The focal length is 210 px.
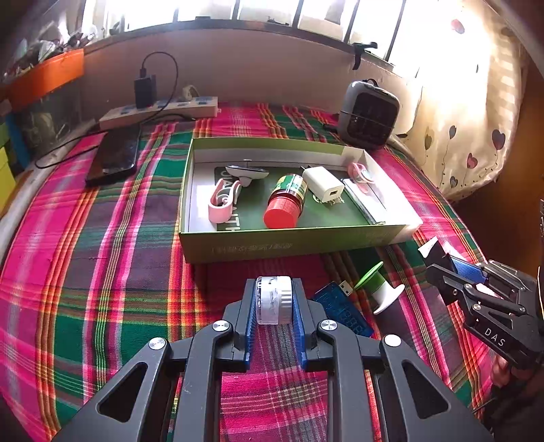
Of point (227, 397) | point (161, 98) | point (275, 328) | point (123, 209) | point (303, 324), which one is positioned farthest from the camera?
point (161, 98)

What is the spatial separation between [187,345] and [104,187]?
0.230 meters

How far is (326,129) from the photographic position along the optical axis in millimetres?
405

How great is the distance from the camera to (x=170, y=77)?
1.143 feet

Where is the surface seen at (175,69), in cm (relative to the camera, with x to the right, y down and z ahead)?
(-22.0, -37.3, 33.9)

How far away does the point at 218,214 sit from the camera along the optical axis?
17.5 centimetres

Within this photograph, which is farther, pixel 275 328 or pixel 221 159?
pixel 221 159

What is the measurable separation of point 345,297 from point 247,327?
94 mm

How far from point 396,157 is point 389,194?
0.817ft

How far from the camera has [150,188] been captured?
19.8 cm

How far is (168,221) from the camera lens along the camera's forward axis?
0.585ft

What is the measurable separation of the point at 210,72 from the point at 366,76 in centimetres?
40.9

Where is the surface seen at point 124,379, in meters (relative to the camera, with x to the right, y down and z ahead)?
(-0.048, 0.048, 0.042)

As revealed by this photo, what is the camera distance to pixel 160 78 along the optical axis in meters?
0.341

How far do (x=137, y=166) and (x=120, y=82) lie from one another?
34.3 centimetres

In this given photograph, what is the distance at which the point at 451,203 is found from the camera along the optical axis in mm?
480

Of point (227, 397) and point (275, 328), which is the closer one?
point (227, 397)

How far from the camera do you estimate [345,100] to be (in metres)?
0.327

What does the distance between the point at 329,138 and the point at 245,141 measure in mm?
211

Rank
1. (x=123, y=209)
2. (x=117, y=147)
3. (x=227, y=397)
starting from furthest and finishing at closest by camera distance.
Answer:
1. (x=117, y=147)
2. (x=123, y=209)
3. (x=227, y=397)

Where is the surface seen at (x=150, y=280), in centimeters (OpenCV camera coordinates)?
(-9.4, 3.8, 14.0)

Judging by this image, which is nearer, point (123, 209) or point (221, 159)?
point (123, 209)

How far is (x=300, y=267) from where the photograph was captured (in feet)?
0.567
